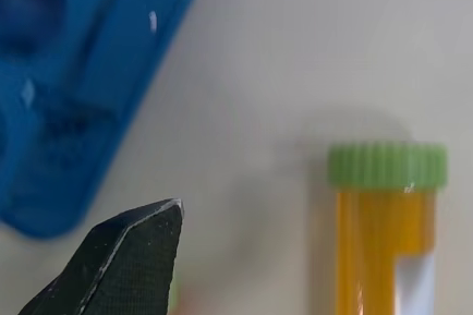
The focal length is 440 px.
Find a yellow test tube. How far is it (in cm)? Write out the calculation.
Location: (387, 183)
Edges: (337, 289), (433, 289)
Span in pixels = 433 − 337 = 96 px
Physical span ≈ 2.9 cm
Depth = focal length × physical span / span in pixels = 440 × 2.9 / 96 = 13.3 cm
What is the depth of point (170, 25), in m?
0.154
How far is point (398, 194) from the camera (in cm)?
12.9
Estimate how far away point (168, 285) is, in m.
0.090
